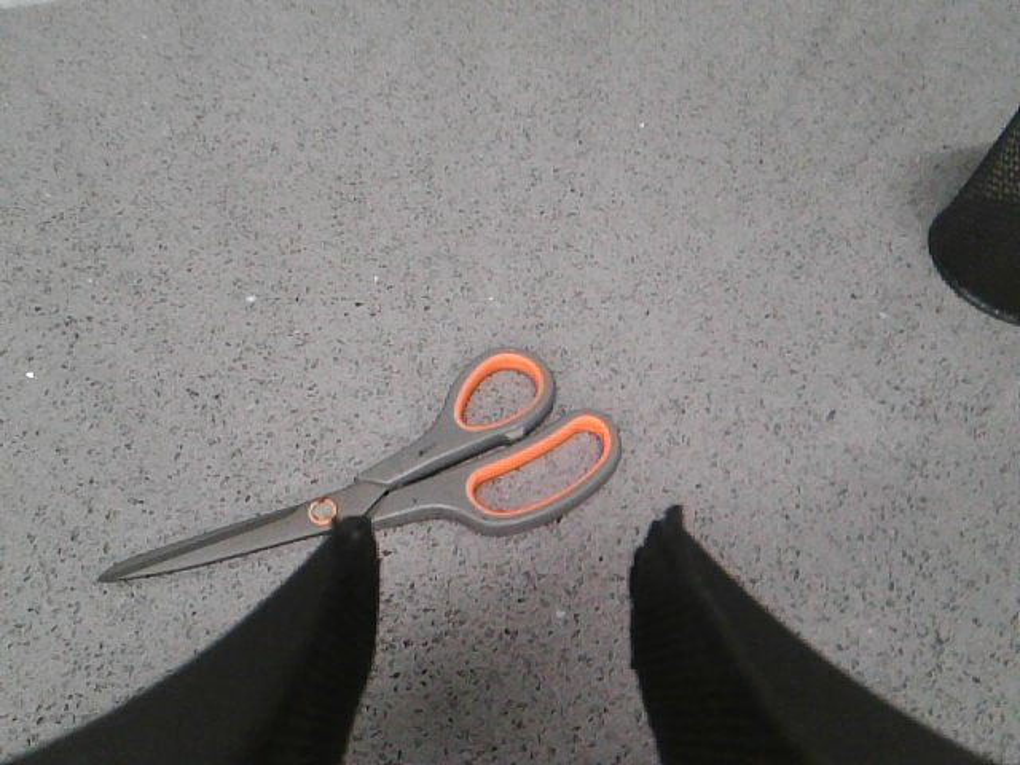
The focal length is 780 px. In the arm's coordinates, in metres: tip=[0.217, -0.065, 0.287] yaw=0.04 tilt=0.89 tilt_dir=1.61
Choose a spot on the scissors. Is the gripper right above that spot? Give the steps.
Scissors: pixel (426, 482)
Going straight down, the gripper lands at: (488, 714)
Error right in the picture ≈ -0.027 m
Error up in the picture ≈ 0.081 m
Picture right, in the arm's axes = (cos(yaw), sin(yaw)) = (cos(0.04), sin(0.04)) = (0.999, 0.040)
Picture up, in the arm's axes = (-sin(yaw), cos(yaw)) = (-0.040, 0.999)
Move = error right × picture right + error up × picture up = -0.027 × (0.999, 0.040) + 0.081 × (-0.040, 0.999) = (-0.030, 0.080) m
Goal = tip + move = (0.217, -0.065) + (-0.030, 0.080) = (0.187, 0.015) m
Distance to move = √((-0.030)² + 0.080²) = 0.085 m
Lined up (within 0.02 m)? 0.085 ≥ 0.02, so no
